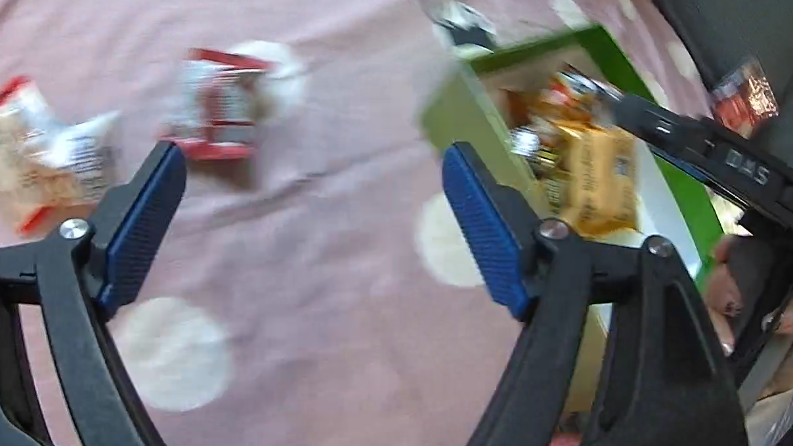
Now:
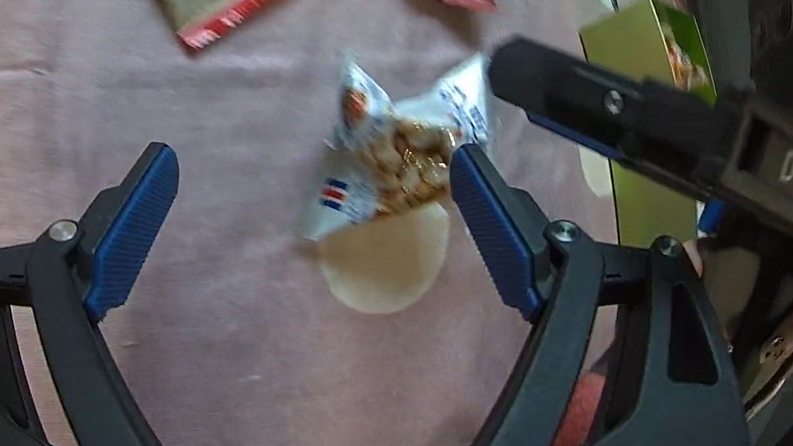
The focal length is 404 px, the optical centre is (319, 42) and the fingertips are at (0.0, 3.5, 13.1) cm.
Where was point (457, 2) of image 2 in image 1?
[214, 158]
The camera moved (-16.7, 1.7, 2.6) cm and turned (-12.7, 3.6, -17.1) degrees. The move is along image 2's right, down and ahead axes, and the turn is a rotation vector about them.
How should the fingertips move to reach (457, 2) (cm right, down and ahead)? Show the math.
Match in image 1: (214, 158)
Lens distortion: small
With the camera's turn undone = (214, 158) rotated by (12.7, -3.6, 17.1) degrees = (174, 29)
Parallax in x = 174 − 457 = -283 px
Pixels from centre = 174 − 319 = -145 px
Depth = (focal length × move right − pixels from centre × move ahead) ÷ parallax = (404 × (-16.7) − (-145) × 2.6) ÷ (-283) = (-6746.8 − (-377)) ÷ (-283) = -6369.8 ÷ (-283) = 22.5 cm
Right of the camera ≈ 8.1 cm
Down from the camera ≈ -2.3 cm
From the fingertips = (right, down, depth) − fingertips = (8.1, -2.3, 22.5) − (0.0, 3.5, 13.1) = (8.1, -5.8, 9.4) cm
Between the fingers? no
